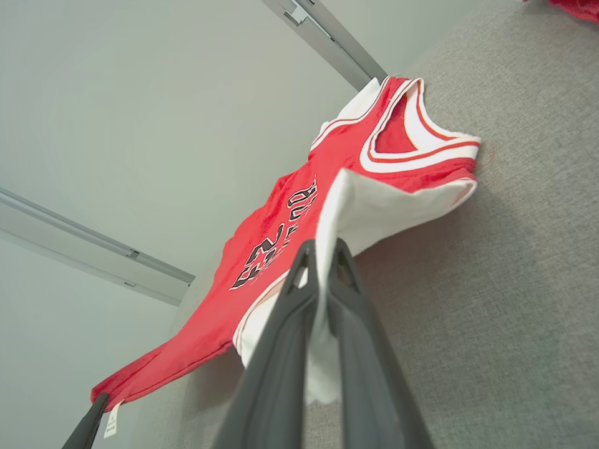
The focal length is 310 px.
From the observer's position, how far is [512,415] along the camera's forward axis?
119 mm

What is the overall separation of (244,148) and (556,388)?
0.788 meters

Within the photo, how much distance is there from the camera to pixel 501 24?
0.739ft

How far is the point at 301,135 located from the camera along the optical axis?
771 millimetres

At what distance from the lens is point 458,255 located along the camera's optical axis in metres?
0.165

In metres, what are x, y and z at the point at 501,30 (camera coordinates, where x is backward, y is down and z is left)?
(-0.219, -0.147, -0.153)

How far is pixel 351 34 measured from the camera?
610mm

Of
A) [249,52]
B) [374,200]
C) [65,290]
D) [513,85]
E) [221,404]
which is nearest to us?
[374,200]

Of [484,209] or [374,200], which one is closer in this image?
[374,200]

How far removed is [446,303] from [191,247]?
1.044 m

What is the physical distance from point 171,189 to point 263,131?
14.00 inches

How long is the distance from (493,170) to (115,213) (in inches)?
42.53

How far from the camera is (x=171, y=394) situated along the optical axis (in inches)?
16.69

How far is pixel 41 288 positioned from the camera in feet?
2.969

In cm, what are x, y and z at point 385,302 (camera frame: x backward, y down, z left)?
(-19.1, 4.9, -5.4)

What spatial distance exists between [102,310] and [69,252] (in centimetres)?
22.1

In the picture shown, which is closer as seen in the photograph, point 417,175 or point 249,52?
point 417,175

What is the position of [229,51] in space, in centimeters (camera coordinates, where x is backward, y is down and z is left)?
(-64.4, -36.5, 14.7)

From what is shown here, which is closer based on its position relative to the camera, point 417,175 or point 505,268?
point 505,268

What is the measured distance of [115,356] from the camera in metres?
0.932

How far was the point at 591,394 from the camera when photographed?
102mm

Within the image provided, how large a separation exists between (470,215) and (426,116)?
10.4 cm

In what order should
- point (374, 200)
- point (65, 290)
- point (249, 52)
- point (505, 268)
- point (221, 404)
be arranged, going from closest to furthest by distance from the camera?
point (374, 200) < point (505, 268) < point (221, 404) < point (249, 52) < point (65, 290)
